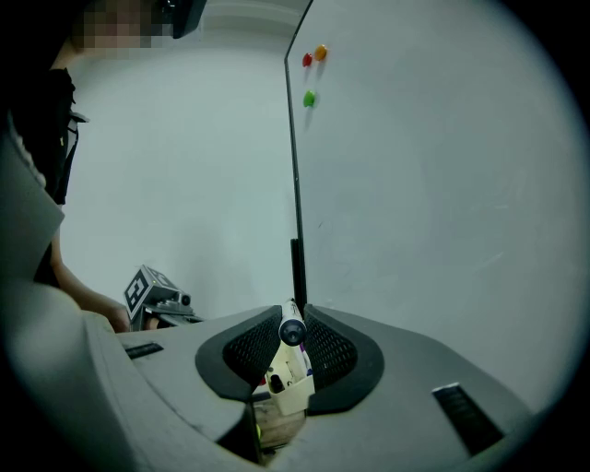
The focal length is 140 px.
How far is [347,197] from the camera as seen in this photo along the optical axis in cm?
13.3

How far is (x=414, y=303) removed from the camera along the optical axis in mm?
71

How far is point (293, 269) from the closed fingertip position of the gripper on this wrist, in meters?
0.169

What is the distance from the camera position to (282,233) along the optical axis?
27.86 inches

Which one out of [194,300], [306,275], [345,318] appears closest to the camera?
[345,318]

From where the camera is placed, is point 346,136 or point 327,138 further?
point 327,138

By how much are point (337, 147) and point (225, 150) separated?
70.1 cm

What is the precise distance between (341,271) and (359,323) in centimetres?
8.5

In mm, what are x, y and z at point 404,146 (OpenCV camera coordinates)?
(73, -60, 69)

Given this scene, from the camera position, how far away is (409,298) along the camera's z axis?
0.075m

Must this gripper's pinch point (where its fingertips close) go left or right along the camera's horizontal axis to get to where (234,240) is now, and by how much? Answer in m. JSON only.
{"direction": "left", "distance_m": 0.279}

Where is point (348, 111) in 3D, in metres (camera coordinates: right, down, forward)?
(0.054, -0.127, 0.110)

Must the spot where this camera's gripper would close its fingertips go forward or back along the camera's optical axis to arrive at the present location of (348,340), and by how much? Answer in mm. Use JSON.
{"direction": "back", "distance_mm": 54}

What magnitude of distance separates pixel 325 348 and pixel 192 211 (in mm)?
721

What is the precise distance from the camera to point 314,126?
17.3 centimetres

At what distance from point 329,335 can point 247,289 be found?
2.200 ft

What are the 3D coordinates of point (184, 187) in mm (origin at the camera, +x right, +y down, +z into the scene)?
(-523, -227, 542)

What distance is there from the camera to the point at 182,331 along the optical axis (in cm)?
4.8

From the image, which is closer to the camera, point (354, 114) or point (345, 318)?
point (345, 318)

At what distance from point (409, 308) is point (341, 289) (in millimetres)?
82

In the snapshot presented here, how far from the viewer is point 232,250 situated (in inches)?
24.59

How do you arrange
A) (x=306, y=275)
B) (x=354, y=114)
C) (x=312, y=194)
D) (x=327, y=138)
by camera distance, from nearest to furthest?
(x=354, y=114)
(x=327, y=138)
(x=312, y=194)
(x=306, y=275)

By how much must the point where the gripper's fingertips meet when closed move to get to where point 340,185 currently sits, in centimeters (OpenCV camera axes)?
(5.5, -10.6, 3.4)

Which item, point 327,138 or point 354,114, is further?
point 327,138

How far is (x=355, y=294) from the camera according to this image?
0.128m

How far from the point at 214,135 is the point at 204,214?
42.9 cm

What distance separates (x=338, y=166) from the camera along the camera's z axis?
13.9cm
